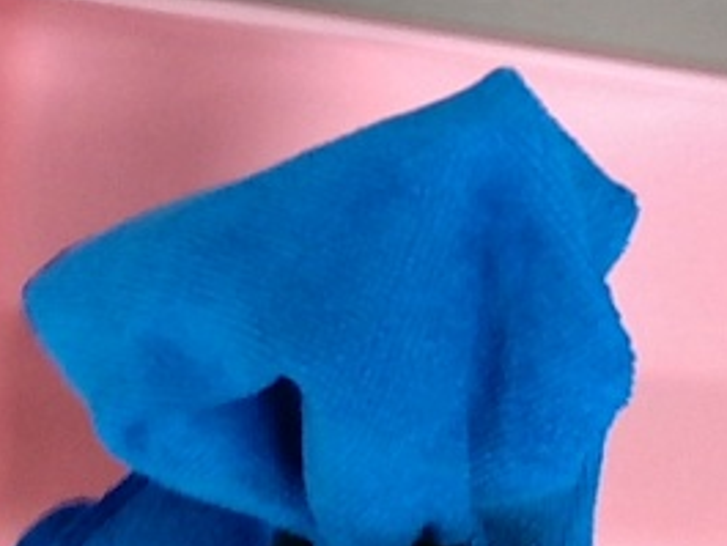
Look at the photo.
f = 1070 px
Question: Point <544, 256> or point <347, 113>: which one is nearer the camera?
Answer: It looks like point <544, 256> is nearer.

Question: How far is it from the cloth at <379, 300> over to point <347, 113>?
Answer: The distance is about 17.0 centimetres.

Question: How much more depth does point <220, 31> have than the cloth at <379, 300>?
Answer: Roughly 15.2 centimetres farther from the camera.

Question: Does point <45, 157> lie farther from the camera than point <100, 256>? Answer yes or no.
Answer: yes

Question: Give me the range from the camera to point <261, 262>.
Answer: Close to 14.7 centimetres.

